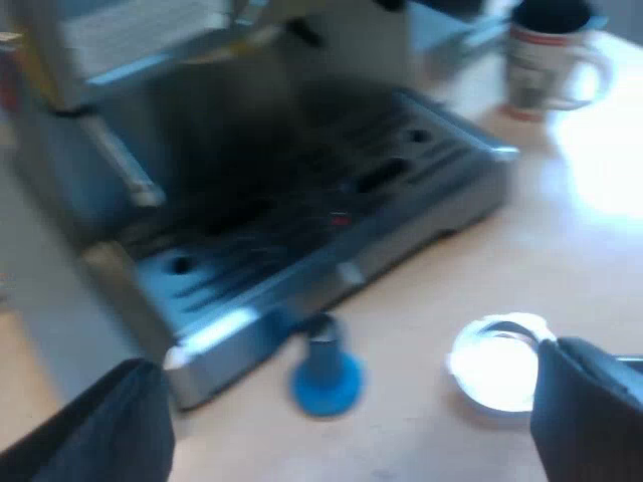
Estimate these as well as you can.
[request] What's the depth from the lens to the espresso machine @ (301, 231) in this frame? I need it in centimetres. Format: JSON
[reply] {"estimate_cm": 43.5}
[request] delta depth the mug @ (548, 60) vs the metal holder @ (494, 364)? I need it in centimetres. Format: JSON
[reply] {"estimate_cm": 12.4}
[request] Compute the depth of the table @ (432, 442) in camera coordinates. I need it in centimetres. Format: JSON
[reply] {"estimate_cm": 38.5}
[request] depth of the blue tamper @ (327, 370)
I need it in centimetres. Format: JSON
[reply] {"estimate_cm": 37.7}
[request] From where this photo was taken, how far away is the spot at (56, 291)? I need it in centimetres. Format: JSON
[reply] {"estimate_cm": 41.9}
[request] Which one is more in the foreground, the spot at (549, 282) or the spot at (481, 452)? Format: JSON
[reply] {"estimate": "spot at (481, 452)"}
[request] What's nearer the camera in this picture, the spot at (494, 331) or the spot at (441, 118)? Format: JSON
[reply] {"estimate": "spot at (494, 331)"}
